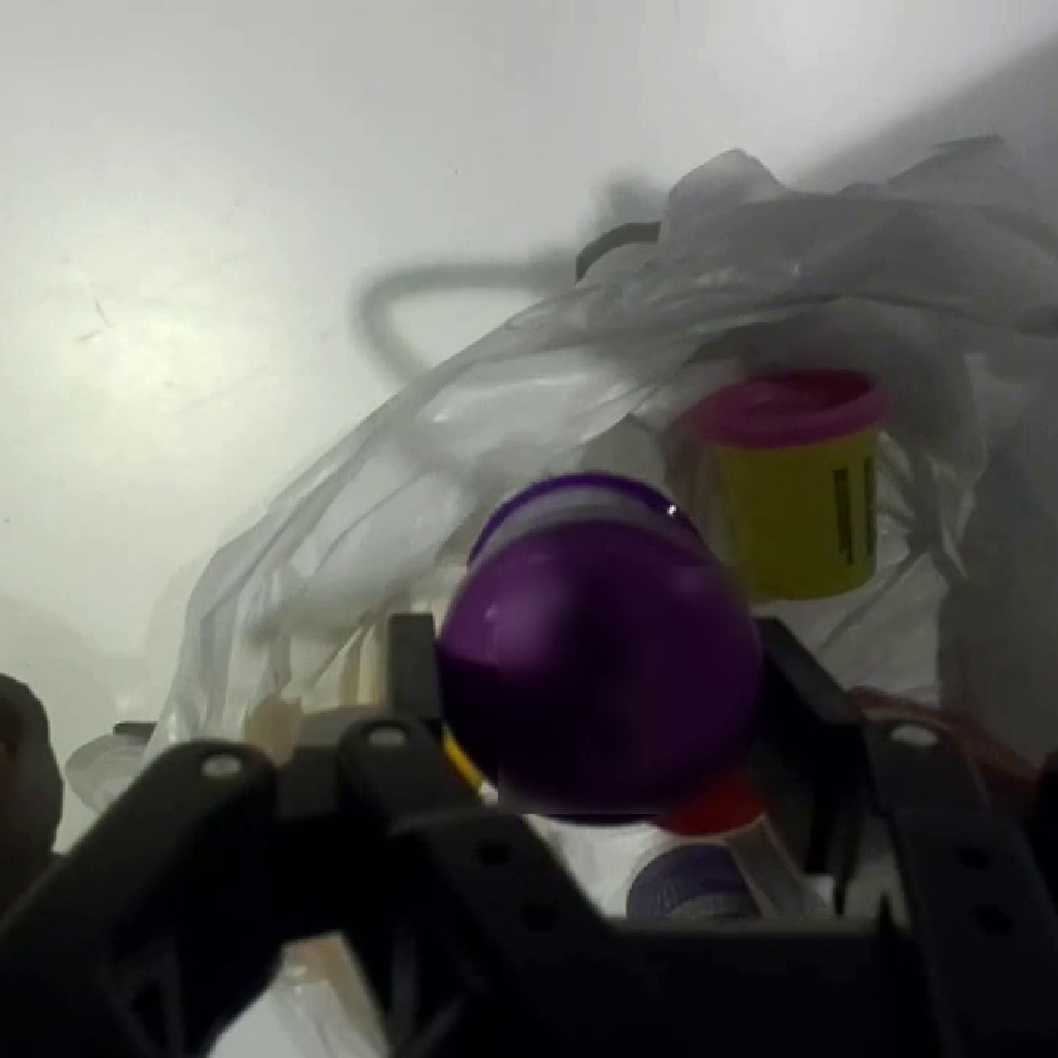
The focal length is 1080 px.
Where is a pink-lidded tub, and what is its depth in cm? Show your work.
Position in the image: (800, 513)
Endpoints: (787, 372), (787, 600)
Apparent size = 600 - 372 = 228 px
Physical size ≈ 6.5 cm
Depth = focal length * physical size / apparent size = 1080 * 6.5 / 228 = 30.8 cm
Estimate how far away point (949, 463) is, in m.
0.318
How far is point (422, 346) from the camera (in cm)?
33.0
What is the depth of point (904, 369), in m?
0.306
